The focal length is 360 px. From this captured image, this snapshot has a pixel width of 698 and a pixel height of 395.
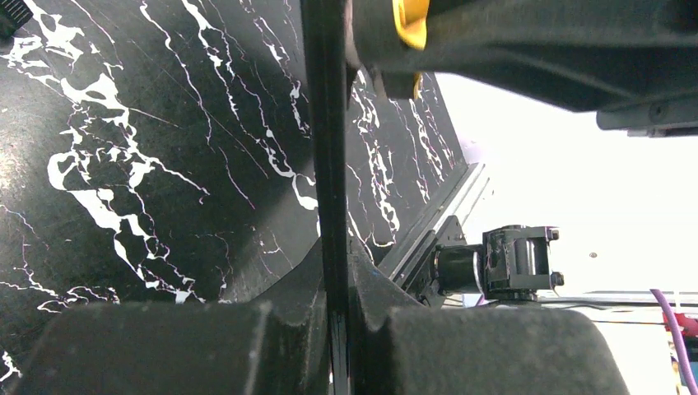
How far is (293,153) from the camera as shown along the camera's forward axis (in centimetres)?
31.9

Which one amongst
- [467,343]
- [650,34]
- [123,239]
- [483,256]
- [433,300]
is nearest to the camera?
[467,343]

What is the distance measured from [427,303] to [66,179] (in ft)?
1.234

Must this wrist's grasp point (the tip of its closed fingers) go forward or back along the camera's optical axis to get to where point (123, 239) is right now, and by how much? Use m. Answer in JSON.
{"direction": "forward", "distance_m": 0.057}

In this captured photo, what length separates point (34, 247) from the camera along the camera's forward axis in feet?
0.577

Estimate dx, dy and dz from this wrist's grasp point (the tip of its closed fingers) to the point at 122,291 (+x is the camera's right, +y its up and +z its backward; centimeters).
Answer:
(-12.4, -3.4, -5.2)

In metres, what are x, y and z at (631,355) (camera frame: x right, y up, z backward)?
(1.999, -1.066, -2.429)

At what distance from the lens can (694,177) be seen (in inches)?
20.59

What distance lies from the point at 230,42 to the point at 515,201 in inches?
23.75

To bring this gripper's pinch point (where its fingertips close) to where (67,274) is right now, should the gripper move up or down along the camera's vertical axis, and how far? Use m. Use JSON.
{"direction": "down", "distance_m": 0.021}

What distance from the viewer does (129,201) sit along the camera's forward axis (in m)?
0.212

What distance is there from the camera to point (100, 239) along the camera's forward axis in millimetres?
198

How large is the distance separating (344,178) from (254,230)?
22.4 centimetres

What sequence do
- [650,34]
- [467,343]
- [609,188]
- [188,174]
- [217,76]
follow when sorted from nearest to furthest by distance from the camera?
[467,343] < [650,34] < [188,174] < [217,76] < [609,188]

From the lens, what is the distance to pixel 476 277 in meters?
0.426

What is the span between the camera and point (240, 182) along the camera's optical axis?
0.273m

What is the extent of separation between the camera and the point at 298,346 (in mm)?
46

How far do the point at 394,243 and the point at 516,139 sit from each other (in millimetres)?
361

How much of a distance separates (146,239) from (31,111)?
0.088m

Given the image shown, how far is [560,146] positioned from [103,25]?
643 millimetres

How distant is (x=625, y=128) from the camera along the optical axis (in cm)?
11.3

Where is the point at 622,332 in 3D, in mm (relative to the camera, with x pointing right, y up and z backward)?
(2062, -972, -2585)

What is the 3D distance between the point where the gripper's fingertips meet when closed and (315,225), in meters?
0.180

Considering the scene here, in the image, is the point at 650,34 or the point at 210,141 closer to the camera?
the point at 650,34

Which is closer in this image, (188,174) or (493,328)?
(493,328)

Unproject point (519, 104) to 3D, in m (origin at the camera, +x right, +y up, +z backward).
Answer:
(0.297, 0.161, -0.593)

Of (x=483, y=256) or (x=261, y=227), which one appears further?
(x=483, y=256)
